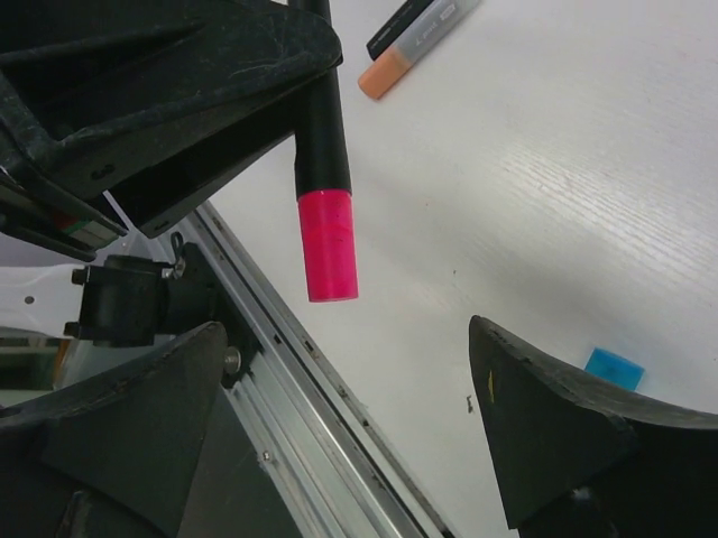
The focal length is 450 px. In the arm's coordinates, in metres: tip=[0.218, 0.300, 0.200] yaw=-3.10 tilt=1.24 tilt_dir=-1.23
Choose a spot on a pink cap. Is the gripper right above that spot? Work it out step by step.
Pink cap: pixel (325, 210)
Where the gripper would land: (532, 353)
Error right in the image ~ 0.020 m, after correcting for the viewing angle (in raw pixels, the point is left of the landing spot)
Error up in the image ~ 0.027 m
Image right, in the arm's axes = (cos(yaw), sin(yaw)) = (cos(-3.10), sin(-3.10)) = (-0.999, -0.042)
Image up, in the arm's axes = (-sin(yaw), cos(yaw)) = (0.042, -0.999)
Move = error right * image right + error up * image up = 0.020 * (-0.999, -0.042) + 0.027 * (0.042, -0.999) = (-0.019, -0.028) m
Goal = tip + move = (0.218, 0.300) + (-0.019, -0.028) = (0.199, 0.272) m
Length of the move = sqrt((-0.019)**2 + (-0.028)**2) = 0.034 m
Lined up (within 0.02 m)? 0.034 >= 0.02, so no
